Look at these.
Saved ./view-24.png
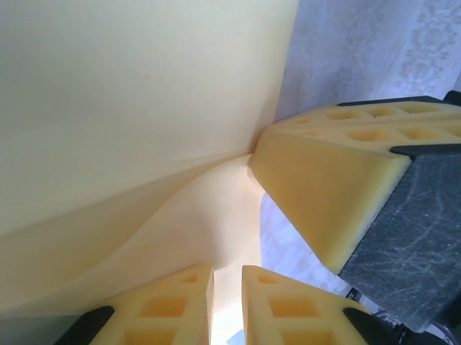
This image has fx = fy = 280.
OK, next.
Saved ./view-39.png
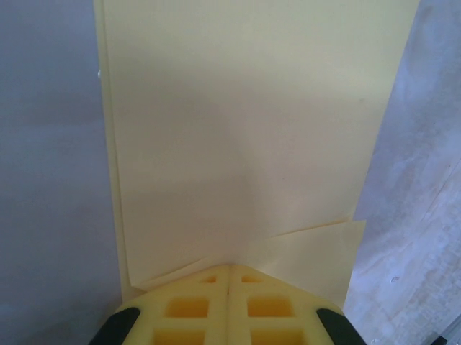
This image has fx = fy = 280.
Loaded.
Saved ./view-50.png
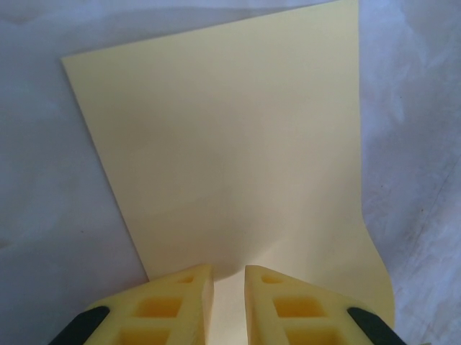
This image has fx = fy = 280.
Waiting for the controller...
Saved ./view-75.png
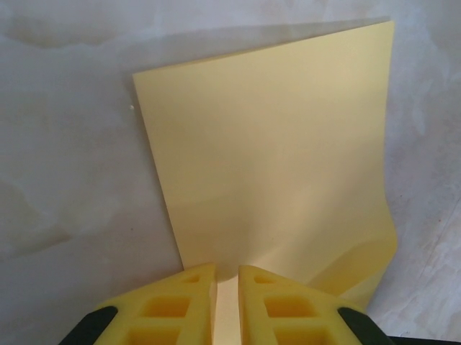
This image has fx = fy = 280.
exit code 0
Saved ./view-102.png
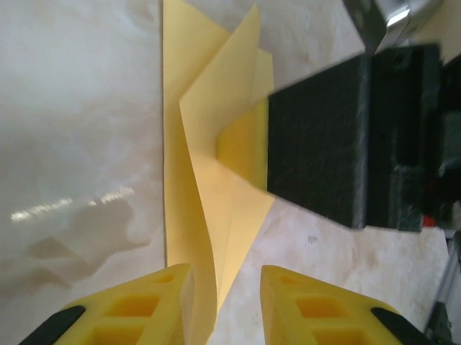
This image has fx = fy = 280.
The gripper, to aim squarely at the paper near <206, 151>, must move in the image up.
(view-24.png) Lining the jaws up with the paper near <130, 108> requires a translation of 0.8 inches to the left and 2.3 inches up.
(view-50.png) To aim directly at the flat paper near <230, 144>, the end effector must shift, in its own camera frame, up.
